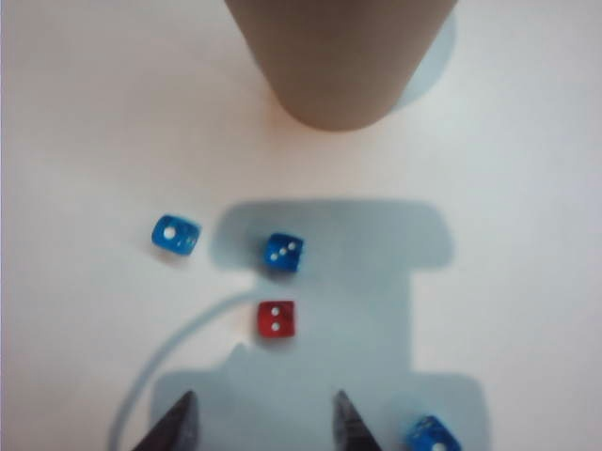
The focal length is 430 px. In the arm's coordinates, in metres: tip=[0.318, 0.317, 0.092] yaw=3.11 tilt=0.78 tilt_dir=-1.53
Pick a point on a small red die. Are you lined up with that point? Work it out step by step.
Small red die: at (276, 319)
Where the gripper would land if lowered straight down: (291, 366)
Error right in the picture: about -0.005 m
Error up in the picture: about 0.016 m
Picture right, in the arm's axes = (cos(yaw), sin(yaw)) = (cos(3.11), sin(3.11)) = (-1.000, 0.032)
Picture up, in the arm's axes = (-sin(yaw), cos(yaw)) = (-0.032, -1.000)
Move = error right * picture right + error up * picture up = -0.005 * (-1.000, 0.032) + 0.016 * (-0.032, -1.000) = (0.004, -0.016) m
Goal = tip + move = (0.318, 0.317) + (0.004, -0.016) = (0.322, 0.301) m
Length of the move = sqrt(0.004^2 + (-0.016)^2) = 0.016 m
Lined up (within 0.02 m)? 0.016 < 0.02, so yes
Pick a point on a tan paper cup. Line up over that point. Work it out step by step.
Tan paper cup: at (339, 56)
Where the gripper would land if lowered straight down: (291, 366)
Error right in the picture: about 0.016 m
Error up in the picture: about 0.079 m
Picture right, in the arm's axes = (cos(yaw), sin(yaw)) = (cos(3.11), sin(3.11)) = (-1.000, 0.032)
Picture up, in the arm's axes = (-sin(yaw), cos(yaw)) = (-0.032, -1.000)
Move = error right * picture right + error up * picture up = 0.016 * (-1.000, 0.032) + 0.079 * (-0.032, -1.000) = (-0.019, -0.078) m
Goal = tip + move = (0.318, 0.317) + (-0.019, -0.078) = (0.299, 0.239) m
Length of the move = sqrt((-0.019)^2 + (-0.078)^2) = 0.080 m
Lined up before the move (within 0.02 m)? 0.080 >= 0.02, so no
